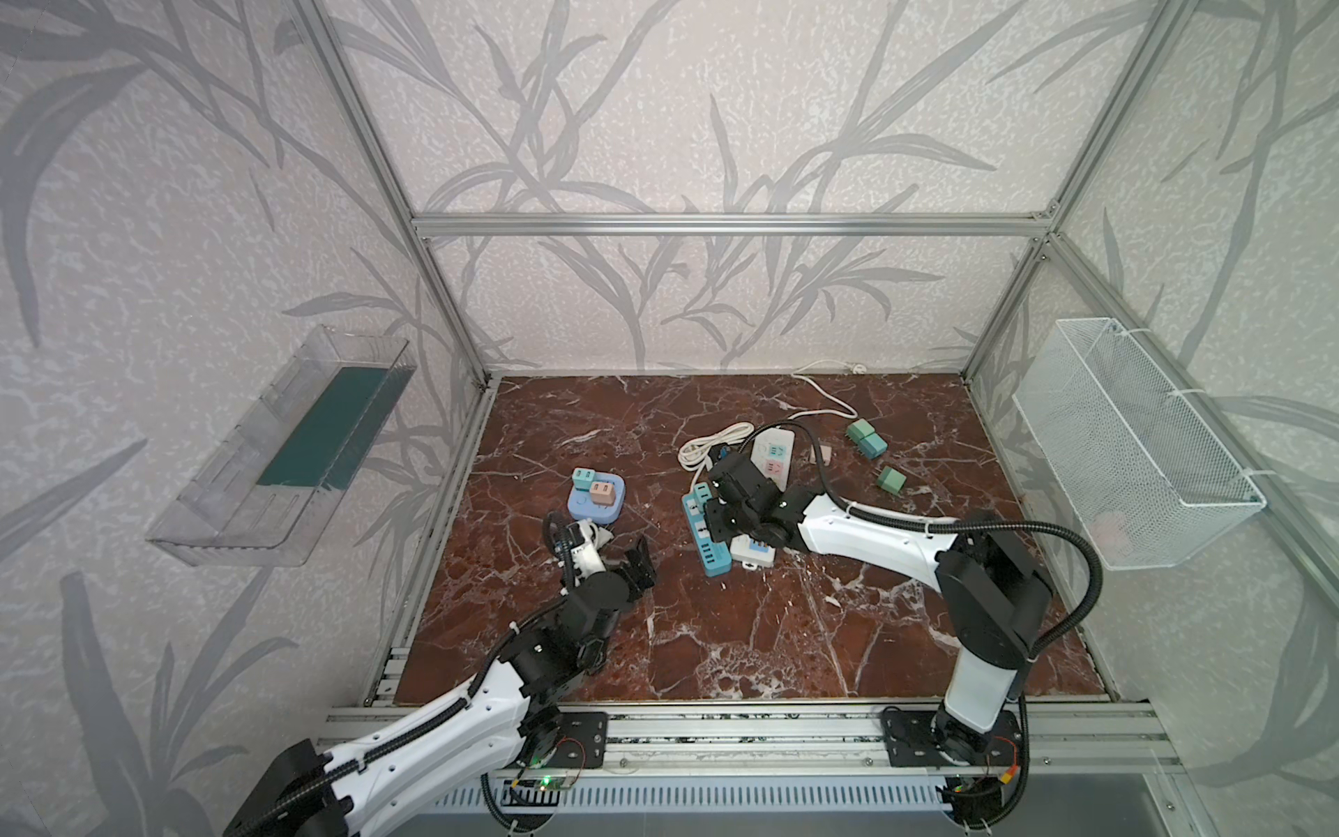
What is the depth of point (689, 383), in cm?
123.5
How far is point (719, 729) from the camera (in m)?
0.781
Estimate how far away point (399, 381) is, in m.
0.753
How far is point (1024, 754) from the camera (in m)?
0.735
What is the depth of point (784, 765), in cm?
74.7
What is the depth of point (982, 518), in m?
0.505
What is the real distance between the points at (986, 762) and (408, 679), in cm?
88.6
